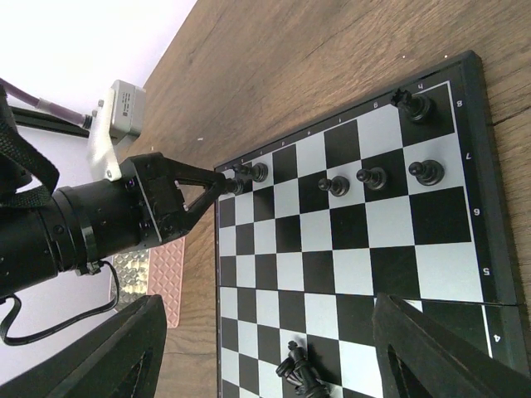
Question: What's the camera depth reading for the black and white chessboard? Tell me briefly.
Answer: Roughly 21.1 centimeters.

